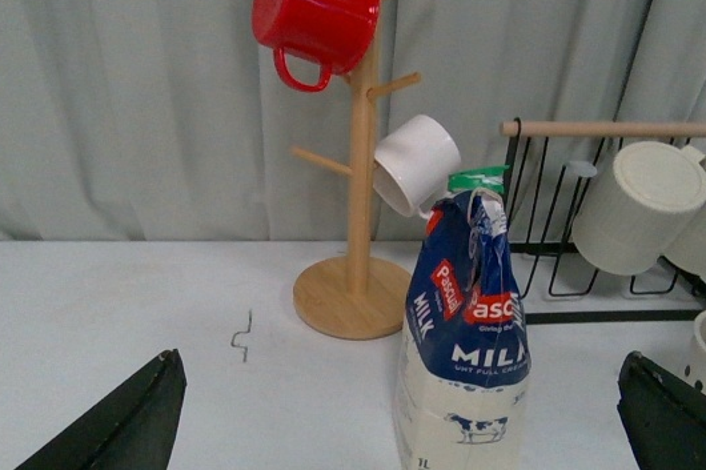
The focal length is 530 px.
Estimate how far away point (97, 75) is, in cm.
49.5
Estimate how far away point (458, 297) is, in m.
0.304
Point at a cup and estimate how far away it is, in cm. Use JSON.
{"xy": [315, 8], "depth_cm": 35.0}
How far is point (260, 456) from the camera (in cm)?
38.2
